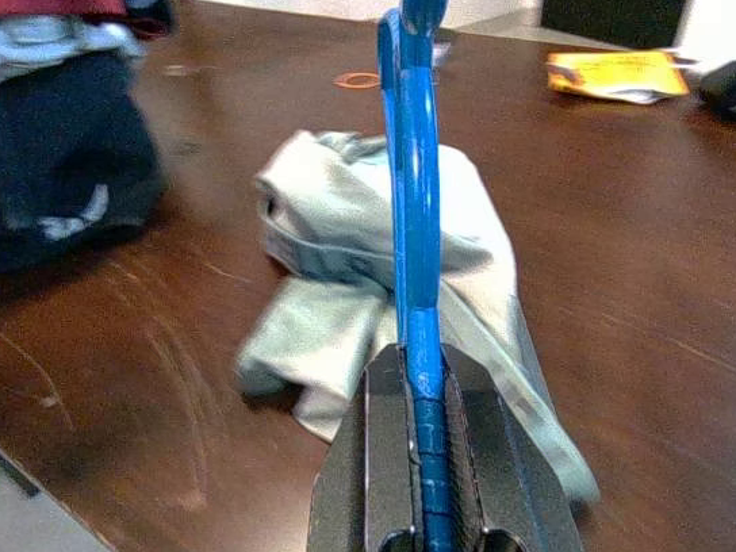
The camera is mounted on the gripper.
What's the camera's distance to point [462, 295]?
The depth of point [462, 295] is 0.304 m.
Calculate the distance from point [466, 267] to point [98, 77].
From point [466, 267] to point [98, 77] it is 0.280 m.
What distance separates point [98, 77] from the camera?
The scene depth at point [98, 77] is 0.375 m.
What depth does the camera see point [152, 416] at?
In camera coordinates, point [152, 416] has a depth of 0.266 m.
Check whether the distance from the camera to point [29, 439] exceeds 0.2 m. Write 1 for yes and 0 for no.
1
